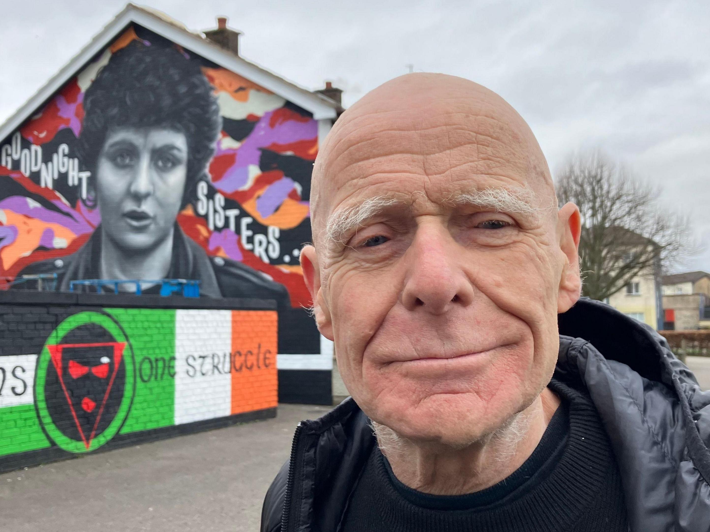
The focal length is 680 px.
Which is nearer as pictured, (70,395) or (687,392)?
(687,392)

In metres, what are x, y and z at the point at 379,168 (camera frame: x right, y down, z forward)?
(0.05, -0.20, 1.41)

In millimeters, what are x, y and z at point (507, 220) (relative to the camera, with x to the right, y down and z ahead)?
(307, -93, 1391)

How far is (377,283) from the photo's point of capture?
139 centimetres

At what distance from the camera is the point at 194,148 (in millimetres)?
16183

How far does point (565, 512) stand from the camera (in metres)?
1.50

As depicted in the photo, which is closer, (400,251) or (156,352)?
(400,251)

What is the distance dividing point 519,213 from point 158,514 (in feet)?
20.0

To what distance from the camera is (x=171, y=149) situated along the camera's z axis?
16.4 m

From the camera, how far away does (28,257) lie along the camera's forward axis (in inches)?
708

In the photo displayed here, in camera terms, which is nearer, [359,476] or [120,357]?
[359,476]

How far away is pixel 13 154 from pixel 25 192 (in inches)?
49.3

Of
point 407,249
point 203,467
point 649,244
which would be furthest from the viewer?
point 649,244

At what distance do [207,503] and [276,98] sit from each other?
10.6 m

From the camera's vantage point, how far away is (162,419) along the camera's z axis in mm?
10479

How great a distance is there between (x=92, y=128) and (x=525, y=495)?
1794 centimetres

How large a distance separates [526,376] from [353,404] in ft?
2.69

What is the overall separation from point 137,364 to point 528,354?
31.7 feet

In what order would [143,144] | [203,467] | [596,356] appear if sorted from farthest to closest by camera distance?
[143,144] > [203,467] > [596,356]

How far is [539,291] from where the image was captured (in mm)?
1394

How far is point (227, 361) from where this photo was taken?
12050mm

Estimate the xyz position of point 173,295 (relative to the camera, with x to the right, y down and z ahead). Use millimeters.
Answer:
(-3659, 588, 13642)

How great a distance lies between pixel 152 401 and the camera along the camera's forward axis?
10326 mm
